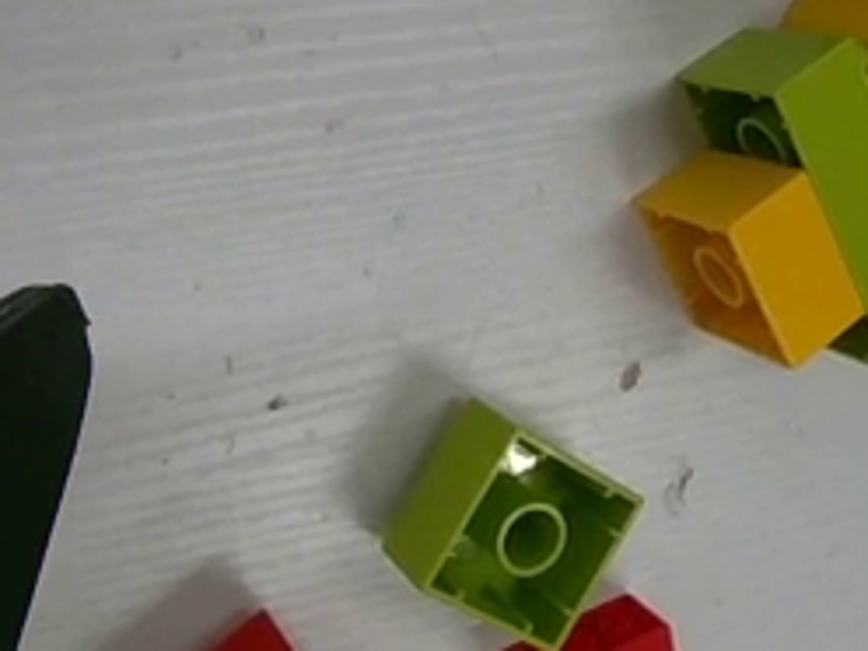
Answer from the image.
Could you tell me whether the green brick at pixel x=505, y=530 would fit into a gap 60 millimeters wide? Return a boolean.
true
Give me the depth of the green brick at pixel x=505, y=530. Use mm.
about 233 millimeters
